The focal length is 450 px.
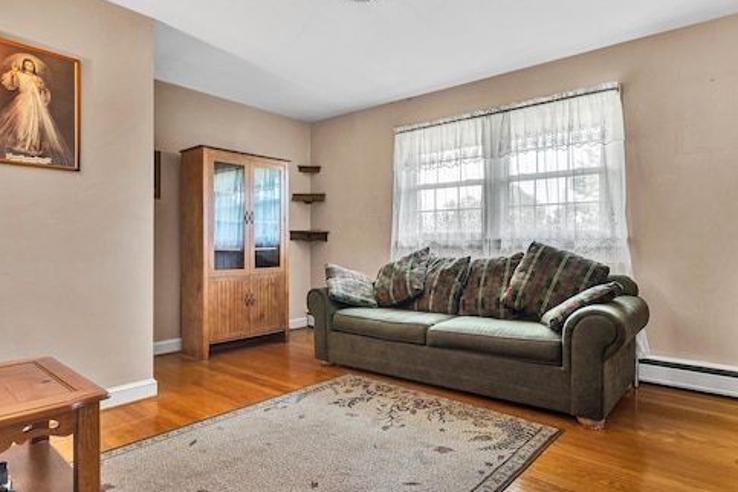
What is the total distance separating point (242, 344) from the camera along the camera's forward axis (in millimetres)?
4449

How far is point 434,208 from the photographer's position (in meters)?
4.36

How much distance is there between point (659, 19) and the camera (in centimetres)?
291

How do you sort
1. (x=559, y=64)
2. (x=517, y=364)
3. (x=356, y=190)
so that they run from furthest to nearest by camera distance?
(x=356, y=190), (x=559, y=64), (x=517, y=364)

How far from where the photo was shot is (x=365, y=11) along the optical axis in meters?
2.85

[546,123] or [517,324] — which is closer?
[517,324]

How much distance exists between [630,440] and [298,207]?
411 cm

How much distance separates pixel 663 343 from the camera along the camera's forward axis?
3.12m

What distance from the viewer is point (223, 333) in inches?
161

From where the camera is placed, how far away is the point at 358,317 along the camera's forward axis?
11.7ft

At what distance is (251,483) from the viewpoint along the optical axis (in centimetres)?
188

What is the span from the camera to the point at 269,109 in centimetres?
499

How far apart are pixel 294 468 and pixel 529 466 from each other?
3.52ft

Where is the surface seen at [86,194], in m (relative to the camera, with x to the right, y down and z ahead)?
(-1.71, -0.31, 2.74)

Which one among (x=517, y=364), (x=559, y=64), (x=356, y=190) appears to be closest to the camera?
(x=517, y=364)

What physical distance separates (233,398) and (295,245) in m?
2.62

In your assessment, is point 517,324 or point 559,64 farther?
point 559,64

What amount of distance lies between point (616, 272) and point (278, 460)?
268 centimetres

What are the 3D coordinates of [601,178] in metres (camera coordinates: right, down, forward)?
(1.76, -0.51, 3.34)

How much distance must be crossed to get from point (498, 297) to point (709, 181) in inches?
62.9

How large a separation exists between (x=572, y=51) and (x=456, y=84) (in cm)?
109

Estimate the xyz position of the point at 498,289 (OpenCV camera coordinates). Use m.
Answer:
(1.02, 0.34, 3.46)
